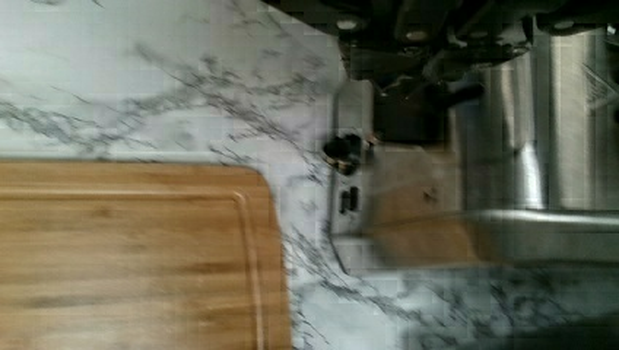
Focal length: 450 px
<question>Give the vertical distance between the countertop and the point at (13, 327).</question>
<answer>About 2.1 centimeters</answer>
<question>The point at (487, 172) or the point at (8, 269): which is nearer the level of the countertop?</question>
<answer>The point at (8, 269)</answer>
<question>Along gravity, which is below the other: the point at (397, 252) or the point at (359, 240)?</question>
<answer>The point at (359, 240)</answer>
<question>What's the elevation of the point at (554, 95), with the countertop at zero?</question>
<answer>About 18.8 centimeters</answer>
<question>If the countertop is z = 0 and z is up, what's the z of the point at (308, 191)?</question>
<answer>About 0.0 centimeters</answer>
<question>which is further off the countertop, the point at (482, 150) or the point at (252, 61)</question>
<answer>The point at (482, 150)</answer>
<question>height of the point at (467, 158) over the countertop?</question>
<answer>About 16.6 centimeters</answer>
